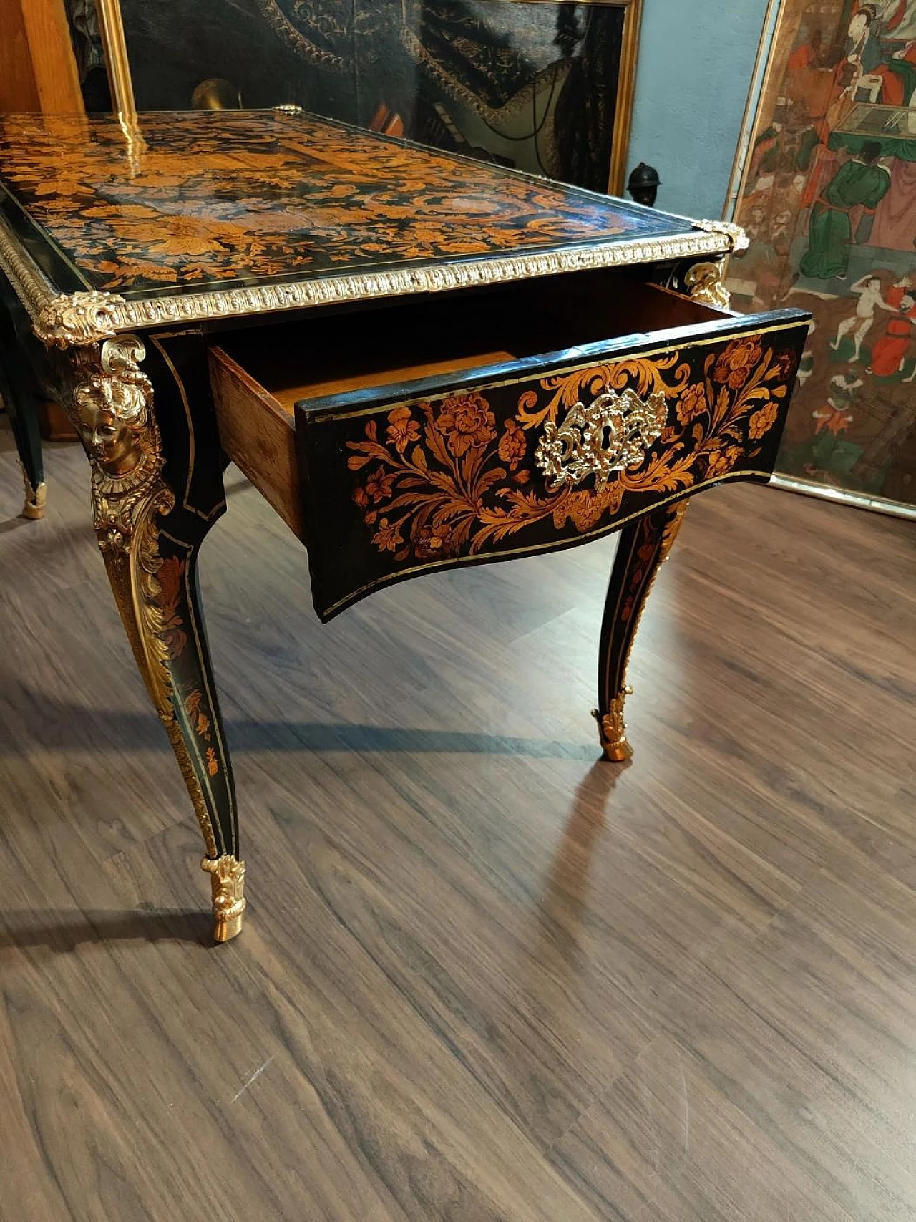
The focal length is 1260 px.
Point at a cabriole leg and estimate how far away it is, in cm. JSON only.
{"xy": [162, 579], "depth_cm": 133.4}
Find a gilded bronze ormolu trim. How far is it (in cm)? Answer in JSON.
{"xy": [131, 517], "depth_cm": 127.6}
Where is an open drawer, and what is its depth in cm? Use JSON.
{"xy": [499, 418], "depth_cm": 122.3}
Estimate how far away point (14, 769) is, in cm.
183.6
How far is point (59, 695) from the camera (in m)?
1.980
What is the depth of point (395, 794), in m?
1.807
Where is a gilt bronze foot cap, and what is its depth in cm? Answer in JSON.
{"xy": [226, 895], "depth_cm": 157.6}
